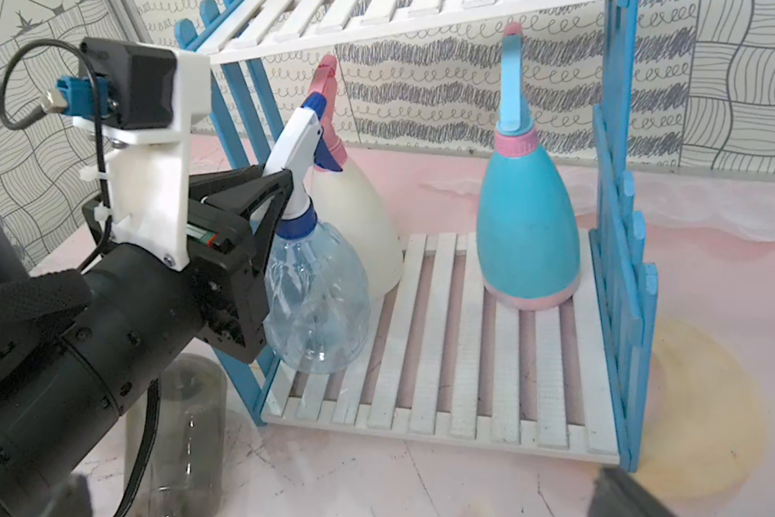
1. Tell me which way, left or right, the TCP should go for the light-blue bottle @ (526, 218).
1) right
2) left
1
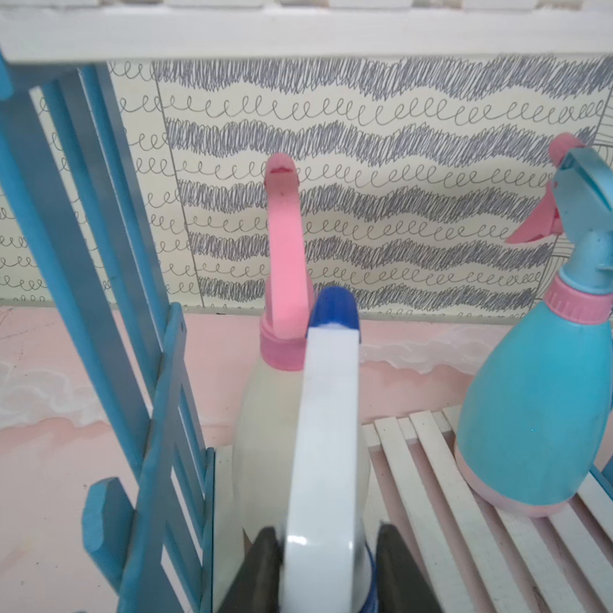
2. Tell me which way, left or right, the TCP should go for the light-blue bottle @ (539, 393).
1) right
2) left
1
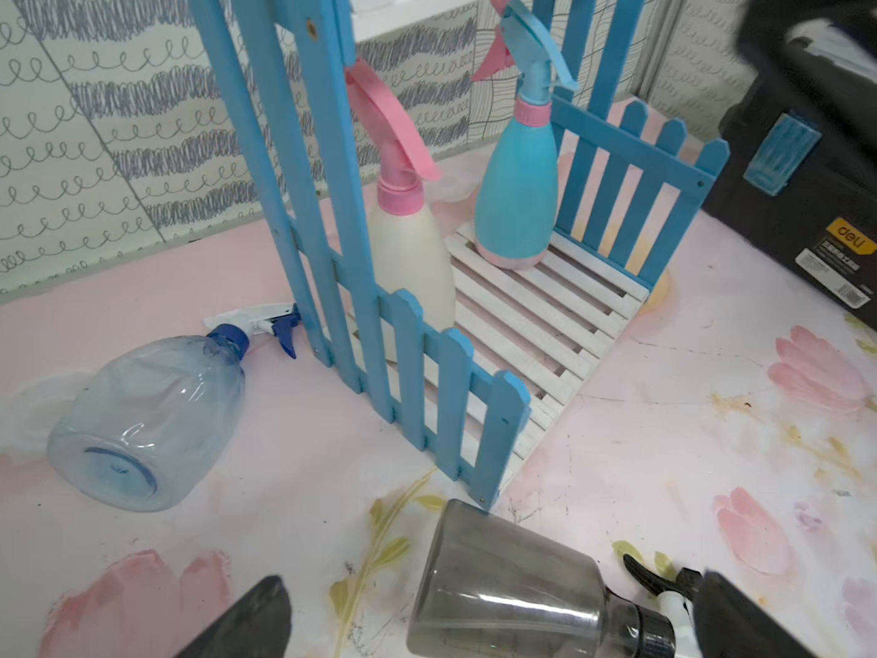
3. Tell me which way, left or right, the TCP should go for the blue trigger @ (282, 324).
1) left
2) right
1
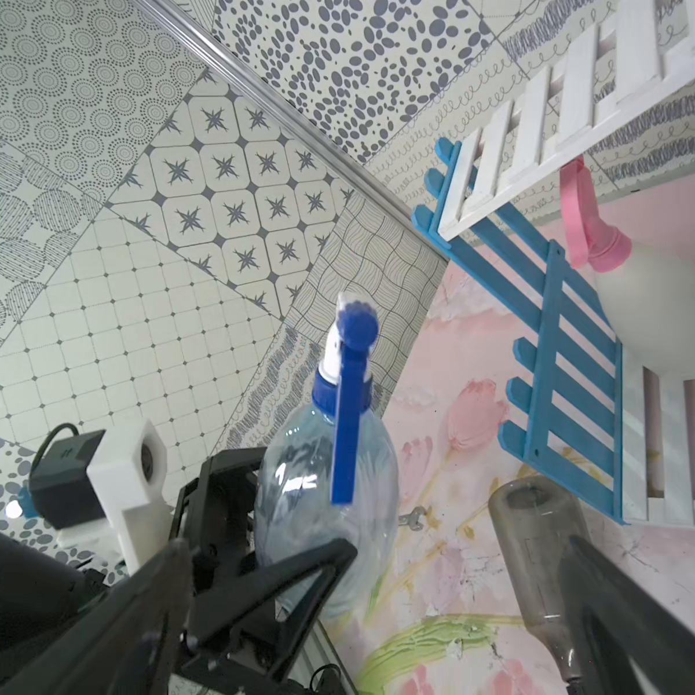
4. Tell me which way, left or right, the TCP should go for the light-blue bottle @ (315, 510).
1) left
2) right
1
